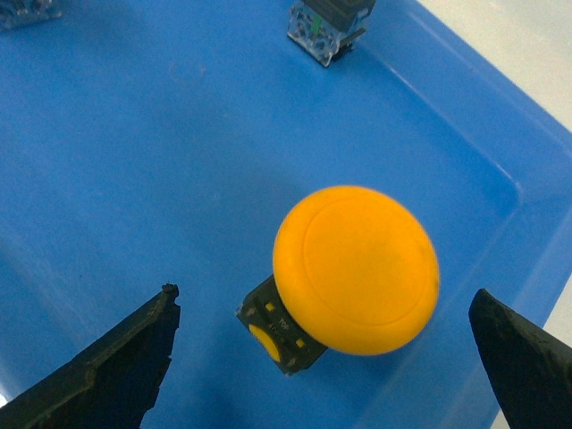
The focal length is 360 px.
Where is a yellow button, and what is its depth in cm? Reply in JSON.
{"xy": [357, 269], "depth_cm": 7.6}
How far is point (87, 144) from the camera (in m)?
0.15
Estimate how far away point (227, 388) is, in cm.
12.9
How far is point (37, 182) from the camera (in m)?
0.14
